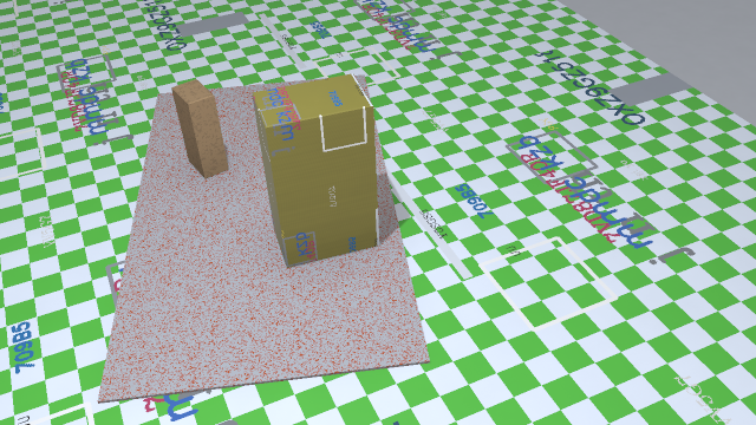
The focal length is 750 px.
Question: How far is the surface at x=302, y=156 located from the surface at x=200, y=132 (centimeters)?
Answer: About 16 centimeters

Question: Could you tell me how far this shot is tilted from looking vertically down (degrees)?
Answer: About 50 degrees

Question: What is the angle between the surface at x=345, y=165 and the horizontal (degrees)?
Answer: About 90 degrees

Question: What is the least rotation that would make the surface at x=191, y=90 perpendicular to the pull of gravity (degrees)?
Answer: About 0 degrees

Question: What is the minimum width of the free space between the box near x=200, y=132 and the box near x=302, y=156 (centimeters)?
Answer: About 10 centimeters

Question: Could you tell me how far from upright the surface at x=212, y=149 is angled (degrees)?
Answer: About 0 degrees

